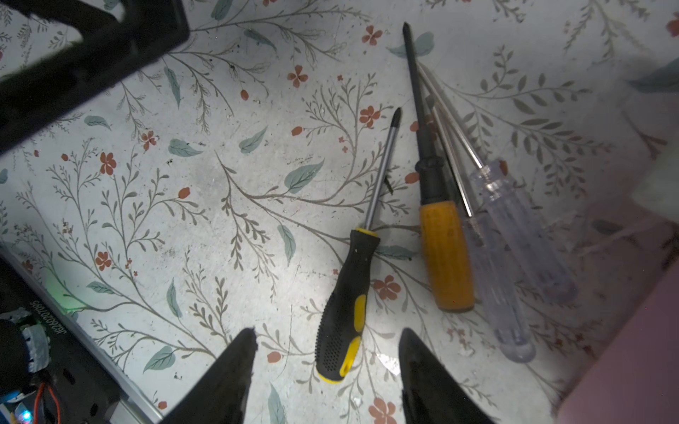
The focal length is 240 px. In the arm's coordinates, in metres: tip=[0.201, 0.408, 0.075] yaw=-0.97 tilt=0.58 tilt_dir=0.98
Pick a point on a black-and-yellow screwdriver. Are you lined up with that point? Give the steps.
Black-and-yellow screwdriver: at (349, 293)
Spot straight below the gripper: (342, 307)
Offset right in the image ≈ 0.004 m
Offset up in the image ≈ 0.007 m
Image right, in the arm's axes = (cos(yaw), sin(yaw)) = (cos(-0.97), sin(-0.97)) = (0.565, -0.825)
Image up, in the arm's axes = (-sin(yaw), cos(yaw)) = (0.825, 0.565)
Move = offset right × image right + offset up × image up = 0.004 × (0.565, -0.825) + 0.007 × (0.825, 0.565) = (0.008, 0.001) m
Goal = tip + move = (0.201, 0.408) + (0.008, 0.001) = (0.209, 0.409) m
Length of the move = √(0.008² + 0.001²) = 0.008 m
Lined up (within 0.02 m)? 0.008 < 0.02, so yes
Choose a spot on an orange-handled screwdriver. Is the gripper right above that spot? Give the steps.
Orange-handled screwdriver: at (446, 256)
Spot straight below the gripper: (342, 307)
Offset right in the image ≈ 0.056 m
Offset up in the image ≈ 0.028 m
Image right, in the arm's axes = (cos(yaw), sin(yaw)) = (cos(-0.97), sin(-0.97)) = (0.565, -0.825)
Image up, in the arm's axes = (-sin(yaw), cos(yaw)) = (0.825, 0.565)
Move = offset right × image right + offset up × image up = 0.056 × (0.565, -0.825) + 0.028 × (0.825, 0.565) = (0.055, -0.030) m
Goal = tip + move = (0.201, 0.408) + (0.055, -0.030) = (0.256, 0.378) m
Length of the move = √(0.055² + (-0.030)²) = 0.063 m
Lined up (within 0.02 m)? 0.063 ≥ 0.02, so no
